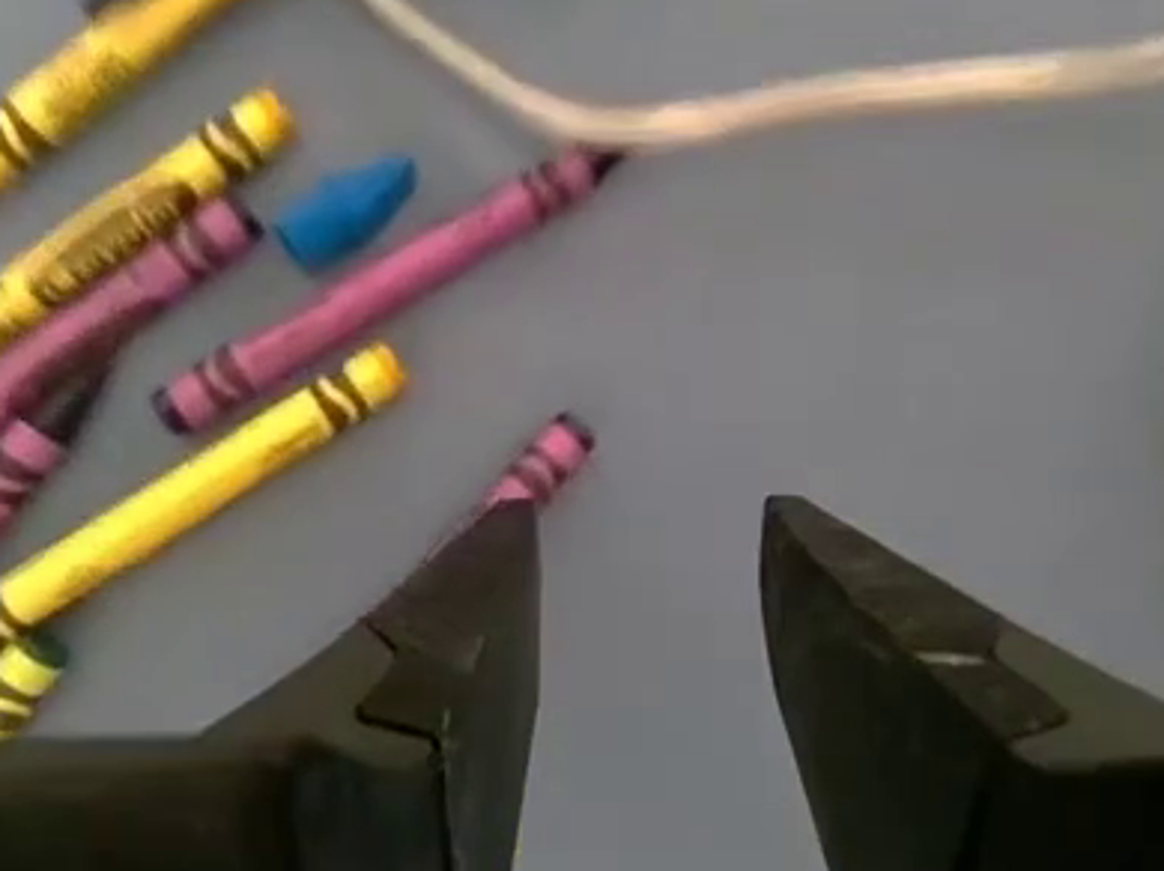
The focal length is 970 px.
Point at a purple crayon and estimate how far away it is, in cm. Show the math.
Location: (395, 278)
Edges: (160, 416), (618, 154)
Apparent span = sqrt((618 - 160)^2 + (416 - 154)^2) = 528 px
Physical span ≈ 8.6 cm
Depth = focal length * physical span / apparent span = 970 * 8.6 / 528 = 15.8 cm
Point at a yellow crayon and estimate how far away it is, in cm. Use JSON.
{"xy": [114, 544], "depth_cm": 14.7}
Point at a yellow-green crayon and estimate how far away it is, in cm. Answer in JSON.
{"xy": [114, 225], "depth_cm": 15.1}
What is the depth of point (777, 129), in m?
0.175
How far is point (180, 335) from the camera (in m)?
0.157
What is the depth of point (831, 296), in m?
0.173
